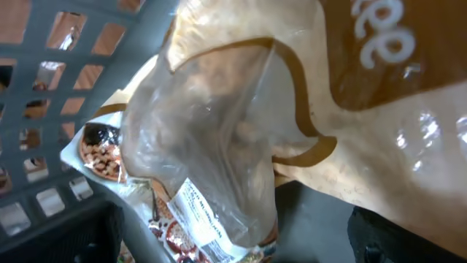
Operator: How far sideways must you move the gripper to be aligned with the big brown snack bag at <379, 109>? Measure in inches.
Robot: 2.5 in right
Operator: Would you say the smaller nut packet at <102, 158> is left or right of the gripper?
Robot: Left
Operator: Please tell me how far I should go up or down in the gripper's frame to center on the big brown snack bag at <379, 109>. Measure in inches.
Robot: 1.4 in up
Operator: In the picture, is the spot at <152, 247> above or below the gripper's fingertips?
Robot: Below
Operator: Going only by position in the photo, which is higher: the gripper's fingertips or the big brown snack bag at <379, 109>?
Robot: The big brown snack bag at <379, 109>
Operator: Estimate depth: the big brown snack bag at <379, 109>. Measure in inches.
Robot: ~4.0 in
